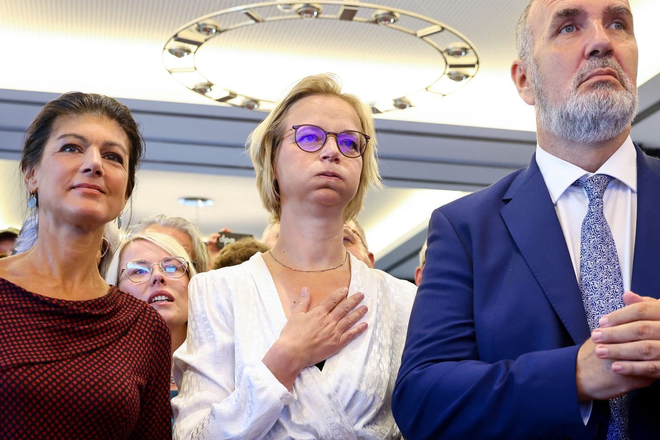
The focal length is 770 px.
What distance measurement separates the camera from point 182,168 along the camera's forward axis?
23.9ft

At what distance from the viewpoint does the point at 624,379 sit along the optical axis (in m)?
1.37

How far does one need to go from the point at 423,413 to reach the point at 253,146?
1147 millimetres

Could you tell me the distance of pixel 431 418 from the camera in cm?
154

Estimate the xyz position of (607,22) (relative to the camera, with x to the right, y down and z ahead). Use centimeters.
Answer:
(67, -48, 186)

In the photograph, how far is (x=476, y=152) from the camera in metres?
6.72

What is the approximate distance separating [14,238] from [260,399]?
9.22 ft

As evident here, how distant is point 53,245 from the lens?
218 cm

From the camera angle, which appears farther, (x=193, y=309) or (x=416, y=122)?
(x=416, y=122)

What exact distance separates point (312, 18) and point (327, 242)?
220 cm

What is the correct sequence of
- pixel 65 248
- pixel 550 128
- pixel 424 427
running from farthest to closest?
1. pixel 65 248
2. pixel 550 128
3. pixel 424 427

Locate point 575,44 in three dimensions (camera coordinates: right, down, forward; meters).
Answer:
(0.58, -0.41, 1.83)

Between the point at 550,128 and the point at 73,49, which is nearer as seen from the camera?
the point at 550,128

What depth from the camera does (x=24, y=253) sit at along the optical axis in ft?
7.28

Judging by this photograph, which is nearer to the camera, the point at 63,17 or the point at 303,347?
the point at 303,347

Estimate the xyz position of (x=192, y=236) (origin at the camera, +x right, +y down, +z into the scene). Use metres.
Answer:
(-0.64, 0.08, 3.62)

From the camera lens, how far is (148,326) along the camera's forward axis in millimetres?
2228

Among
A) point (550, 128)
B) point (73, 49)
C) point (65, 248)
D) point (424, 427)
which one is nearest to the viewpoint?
point (424, 427)

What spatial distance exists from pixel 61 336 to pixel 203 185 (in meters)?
6.94

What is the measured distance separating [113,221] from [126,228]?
76 millimetres

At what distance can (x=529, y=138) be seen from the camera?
6.35m

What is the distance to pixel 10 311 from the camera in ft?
6.53

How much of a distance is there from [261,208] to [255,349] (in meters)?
7.83
